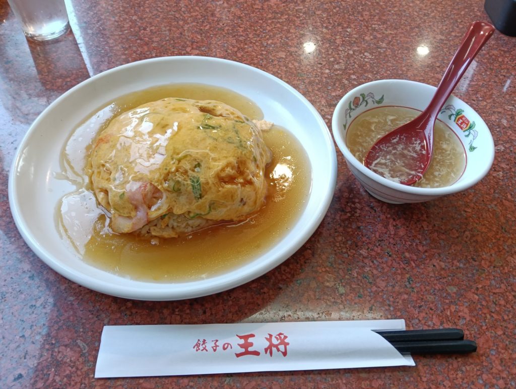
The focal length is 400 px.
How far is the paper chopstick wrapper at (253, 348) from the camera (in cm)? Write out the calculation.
Opposite edges: (96, 366), (410, 356)
Actual size across the line of sight ≈ 19.3 cm
Size in the image = √((410 - 96)² + (366 - 356)²) = 314 px
Distance from the camera = focal length × actual size / size in the image = 400 × 19.3 / 314 = 24.6 cm
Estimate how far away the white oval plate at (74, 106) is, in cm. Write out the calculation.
Opposite edges: (8, 175), (337, 173)
Actual size across the line of sight ≈ 26.0 cm
Size in the image = √((337 - 8)² + (175 - 173)²) = 329 px
Distance from the camera = focal length × actual size / size in the image = 400 × 26.0 / 329 = 31.6 cm
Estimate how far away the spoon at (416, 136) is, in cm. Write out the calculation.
Opposite edges: (494, 28), (377, 173)
Actual size across the line of sight ≈ 14.7 cm
Size in the image = √((494 - 377)² + (173 - 28)²) = 186 px
Distance from the camera = focal length × actual size / size in the image = 400 × 14.7 / 186 = 31.6 cm
